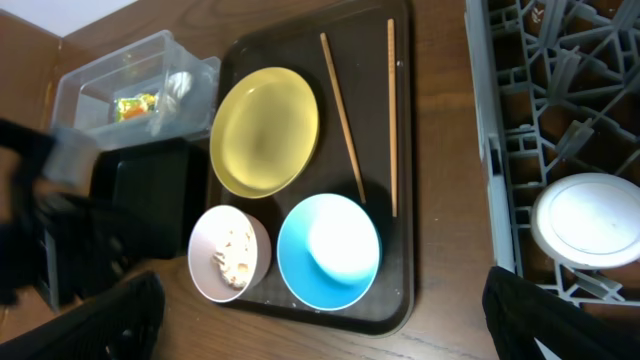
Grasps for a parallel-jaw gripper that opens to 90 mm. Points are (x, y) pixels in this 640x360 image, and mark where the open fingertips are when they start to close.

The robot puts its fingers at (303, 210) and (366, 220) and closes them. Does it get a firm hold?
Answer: No

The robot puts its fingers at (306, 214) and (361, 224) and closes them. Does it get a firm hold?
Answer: No

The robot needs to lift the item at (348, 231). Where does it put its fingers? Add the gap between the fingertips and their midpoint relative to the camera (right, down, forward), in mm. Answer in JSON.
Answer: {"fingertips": [[329, 189], [335, 250]], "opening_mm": 70, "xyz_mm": [18, 46, 370]}

